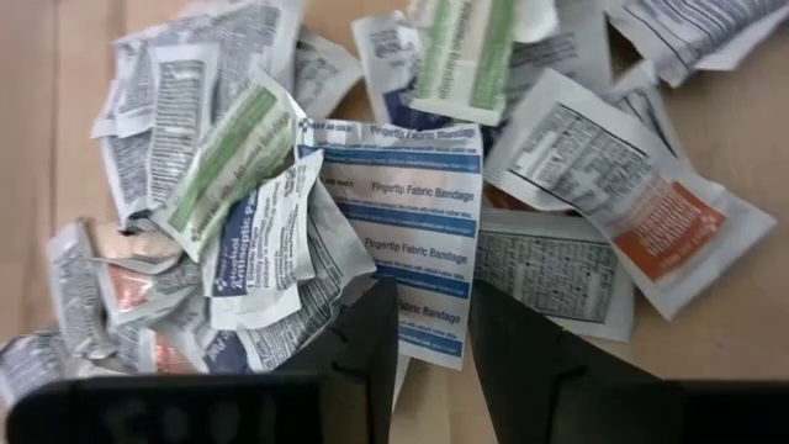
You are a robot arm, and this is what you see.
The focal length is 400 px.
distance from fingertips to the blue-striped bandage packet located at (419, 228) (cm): 2
